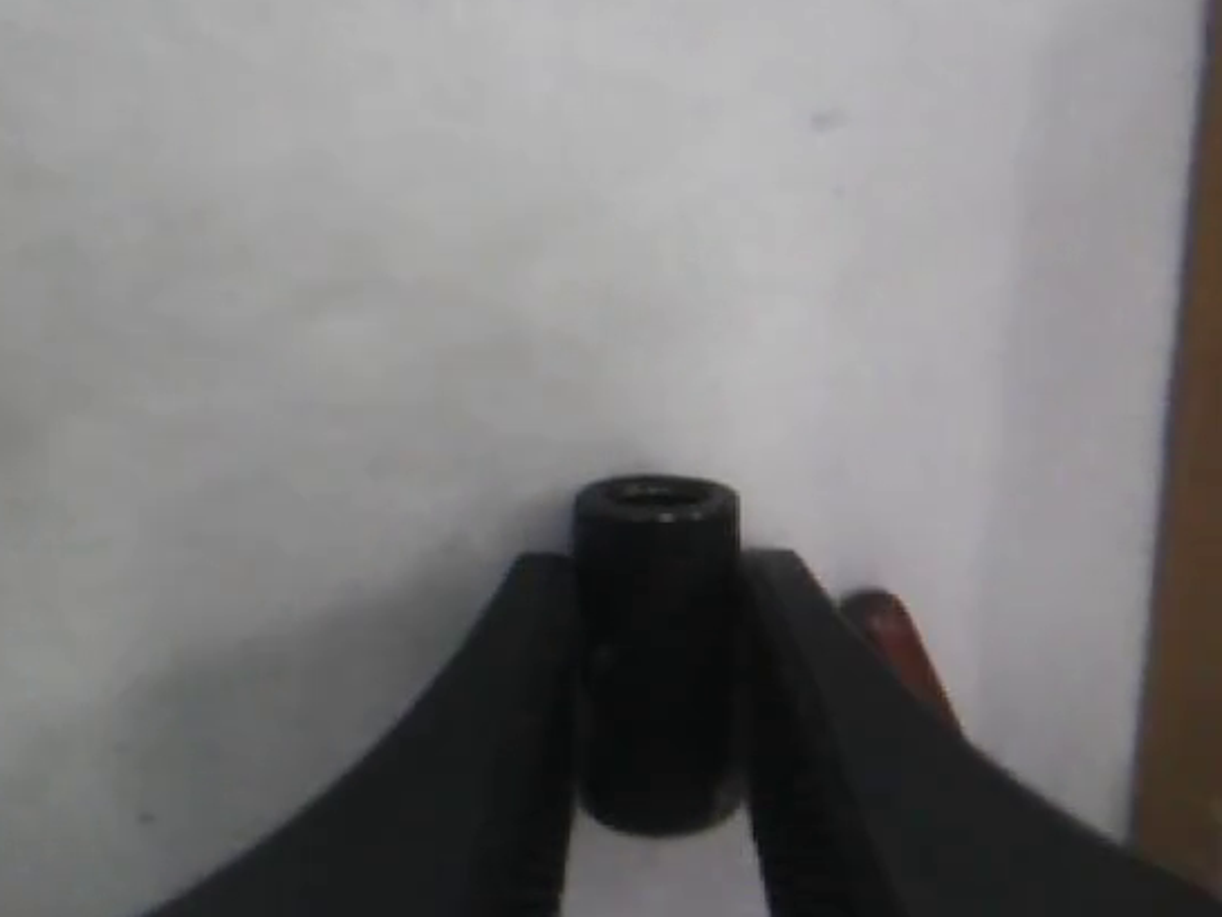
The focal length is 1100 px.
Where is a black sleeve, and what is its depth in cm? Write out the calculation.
Pixel: (653, 653)
Edges: (655, 475), (666, 836)
Size in the image = √((666 - 655)² + (836 - 475)²) = 361 px
Actual size ≈ 3.6 cm
Depth = focal length · actual size / size in the image = 1100 · 3.6 / 361 = 11.0 cm
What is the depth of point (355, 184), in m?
0.108
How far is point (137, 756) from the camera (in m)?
0.109
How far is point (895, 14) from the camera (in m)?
0.129
